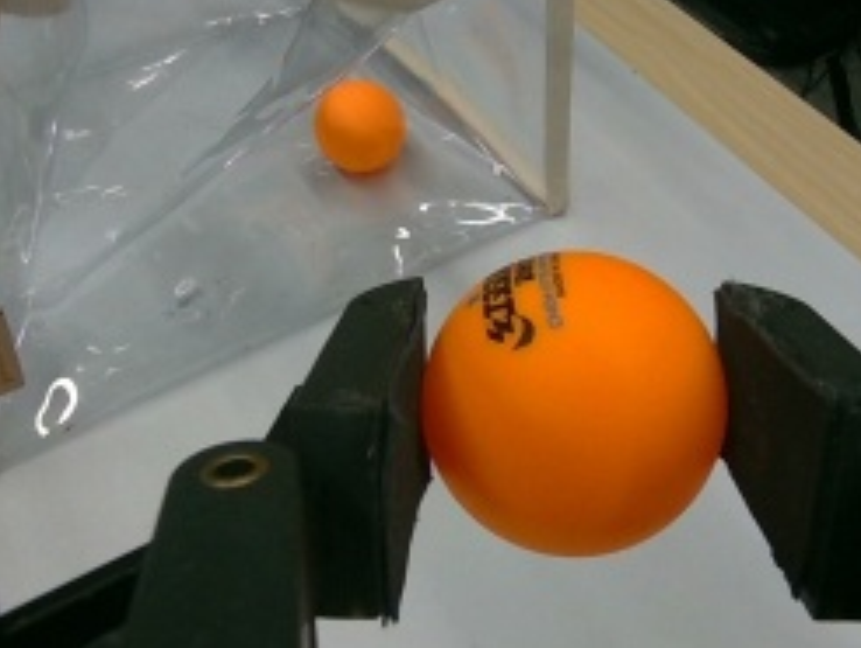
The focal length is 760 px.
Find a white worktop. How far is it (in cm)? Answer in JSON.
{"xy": [645, 628], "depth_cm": 23.7}
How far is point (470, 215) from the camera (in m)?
0.34
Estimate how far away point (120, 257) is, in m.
0.31
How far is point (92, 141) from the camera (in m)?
0.35
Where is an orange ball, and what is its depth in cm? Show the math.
Position in the image: (575, 401)
Endpoints: (425, 402), (726, 402)
Size in pixels = 726 - 425 = 301 px
Actual size ≈ 3.5 cm
Distance from the camera = focal length * actual size / size in pixels = 760 * 3.5 / 301 = 8.8 cm
